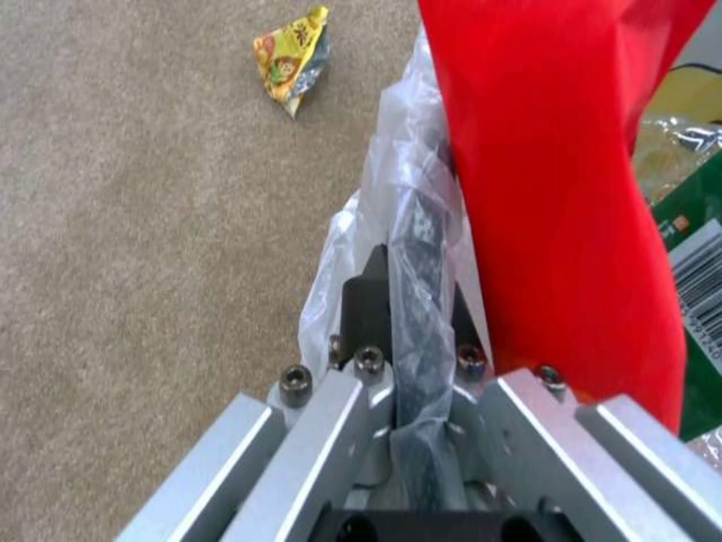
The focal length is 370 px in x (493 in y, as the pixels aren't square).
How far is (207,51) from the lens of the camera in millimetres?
435

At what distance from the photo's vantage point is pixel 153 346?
332mm

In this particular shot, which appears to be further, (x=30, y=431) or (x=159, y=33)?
(x=159, y=33)

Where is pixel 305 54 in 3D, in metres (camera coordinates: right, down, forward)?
(-0.060, -0.187, 0.414)

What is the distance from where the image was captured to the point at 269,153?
0.404 meters

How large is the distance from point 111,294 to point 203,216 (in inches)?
3.90

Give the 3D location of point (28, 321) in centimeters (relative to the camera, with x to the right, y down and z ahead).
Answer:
(-29.5, 3.2, 32.5)

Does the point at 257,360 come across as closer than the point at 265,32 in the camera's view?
Yes

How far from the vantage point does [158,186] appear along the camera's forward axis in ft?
1.237

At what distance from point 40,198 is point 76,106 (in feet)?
0.285

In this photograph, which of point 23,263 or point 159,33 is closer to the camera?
point 23,263

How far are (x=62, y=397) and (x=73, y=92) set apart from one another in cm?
25.1

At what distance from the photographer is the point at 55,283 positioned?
337 millimetres

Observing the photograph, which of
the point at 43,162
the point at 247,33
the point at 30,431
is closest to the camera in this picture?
the point at 30,431

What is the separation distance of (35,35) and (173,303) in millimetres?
303

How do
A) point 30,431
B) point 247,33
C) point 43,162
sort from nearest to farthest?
point 30,431
point 43,162
point 247,33

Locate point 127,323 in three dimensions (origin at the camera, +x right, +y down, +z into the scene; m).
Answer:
(-0.213, 0.034, 0.335)

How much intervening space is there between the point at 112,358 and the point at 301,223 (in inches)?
7.74

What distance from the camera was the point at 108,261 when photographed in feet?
1.145

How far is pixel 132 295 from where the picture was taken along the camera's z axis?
1.124 ft

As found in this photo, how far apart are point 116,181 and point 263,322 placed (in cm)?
19.1

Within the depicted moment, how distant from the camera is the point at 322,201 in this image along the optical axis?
15.55 inches

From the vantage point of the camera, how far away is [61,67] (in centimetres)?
40.5
